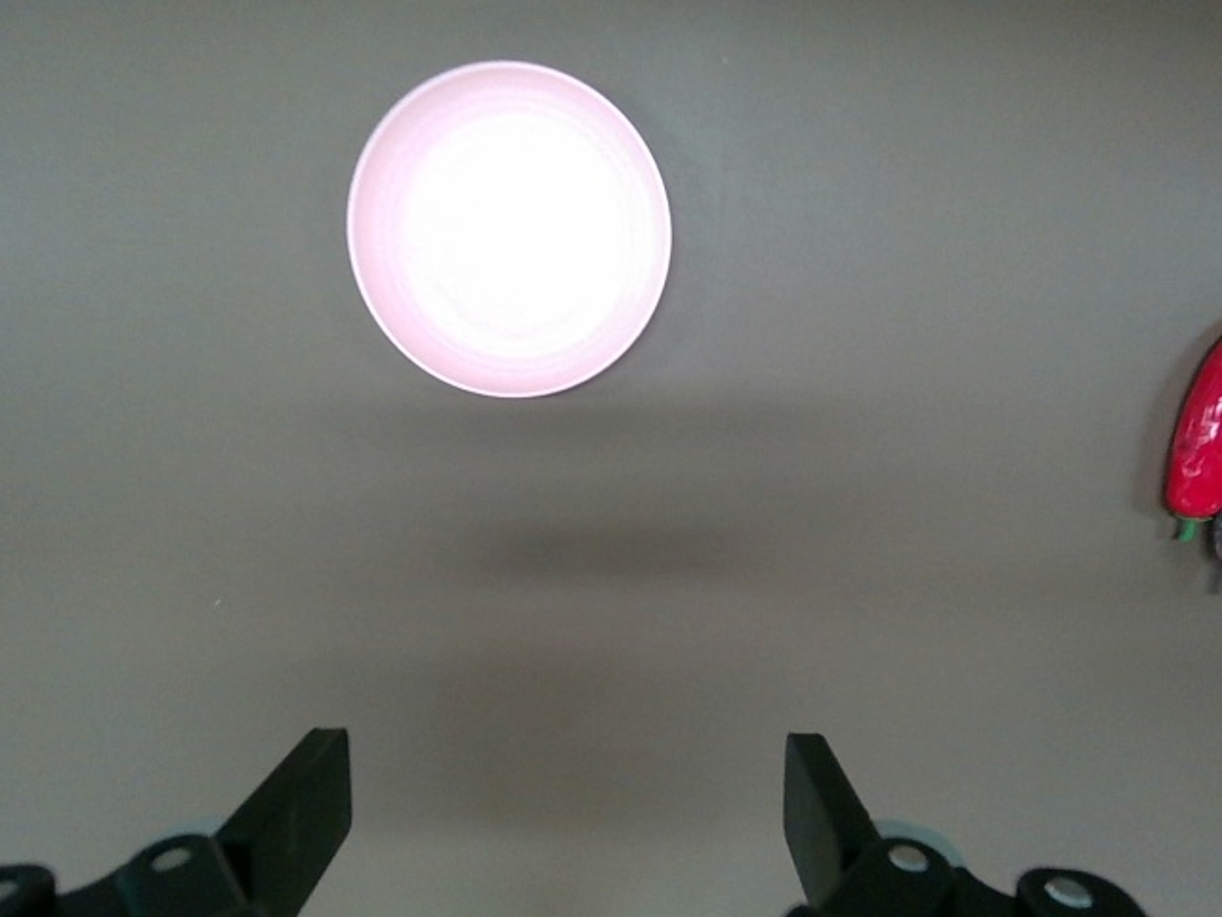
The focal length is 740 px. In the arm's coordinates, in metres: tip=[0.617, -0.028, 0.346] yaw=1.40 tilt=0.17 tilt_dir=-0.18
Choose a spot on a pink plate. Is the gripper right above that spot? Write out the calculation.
Pink plate: pixel (510, 214)
Spot straight below the gripper: (601, 426)
Error right in the picture ≈ -0.053 m
Error up in the picture ≈ 0.137 m
Picture right, in the arm's axes = (cos(yaw), sin(yaw)) = (cos(1.40), sin(1.40)) = (0.170, 0.985)
Picture up, in the arm's axes = (-sin(yaw), cos(yaw)) = (-0.985, 0.170)
Move = error right * picture right + error up * picture up = -0.053 * (0.170, 0.985) + 0.137 * (-0.985, 0.170) = (-0.144, -0.029) m
Target = tip + move = (0.617, -0.028) + (-0.144, -0.029) = (0.473, -0.057) m
Length of the move = sqrt((-0.144)^2 + (-0.029)^2) = 0.147 m
Lined up (within 0.02 m)? 0.147 >= 0.02, so no
